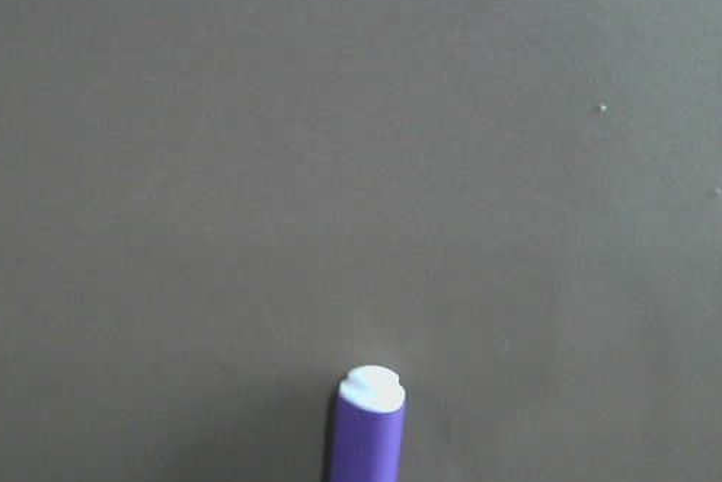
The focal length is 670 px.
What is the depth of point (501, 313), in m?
0.166
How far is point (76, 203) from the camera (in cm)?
15.9
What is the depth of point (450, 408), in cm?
16.8
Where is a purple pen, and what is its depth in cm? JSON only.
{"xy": [369, 405], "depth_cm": 15.4}
